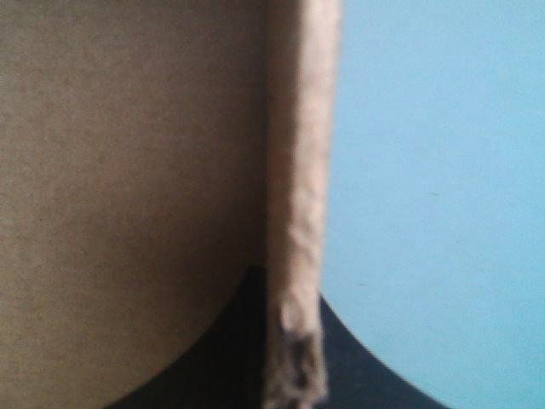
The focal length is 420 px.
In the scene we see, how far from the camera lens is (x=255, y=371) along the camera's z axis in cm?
7.0

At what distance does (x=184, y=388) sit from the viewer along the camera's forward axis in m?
0.064

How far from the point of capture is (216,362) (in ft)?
0.236

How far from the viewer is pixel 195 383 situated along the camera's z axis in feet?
0.213

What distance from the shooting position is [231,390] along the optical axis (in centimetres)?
6.3

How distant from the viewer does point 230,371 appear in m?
0.069

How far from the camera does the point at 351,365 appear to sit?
7.2 centimetres

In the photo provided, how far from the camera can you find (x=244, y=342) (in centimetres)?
7.9

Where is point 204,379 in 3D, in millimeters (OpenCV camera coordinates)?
(-10, 31, 66)

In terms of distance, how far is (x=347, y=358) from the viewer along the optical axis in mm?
75
